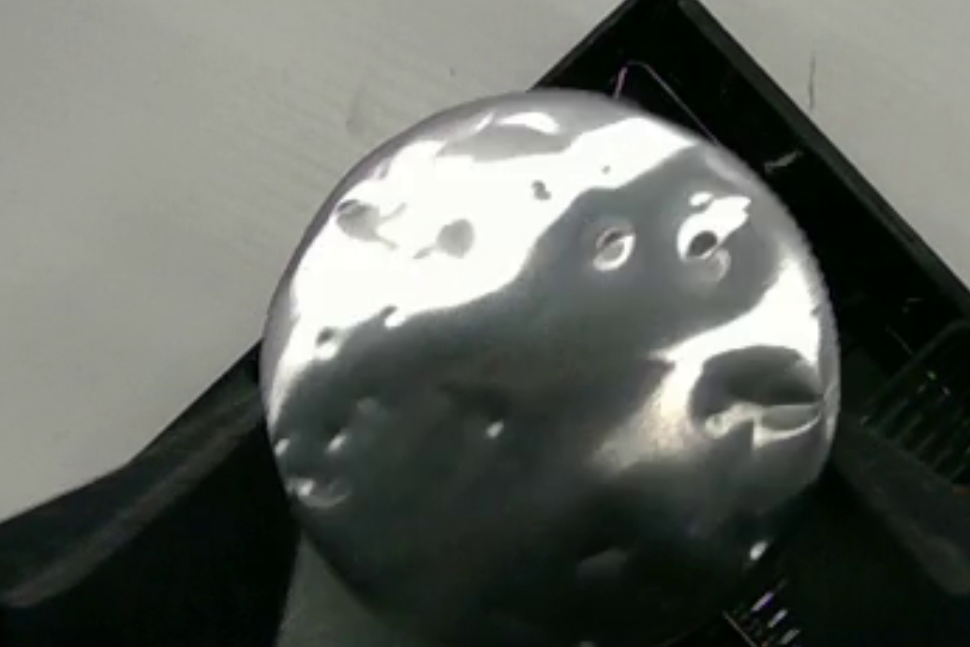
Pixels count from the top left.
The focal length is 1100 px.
Question: Is the silver-lidded bottle small enough across to fit a 3.4 in opening?
A: No
B: Yes
Answer: B

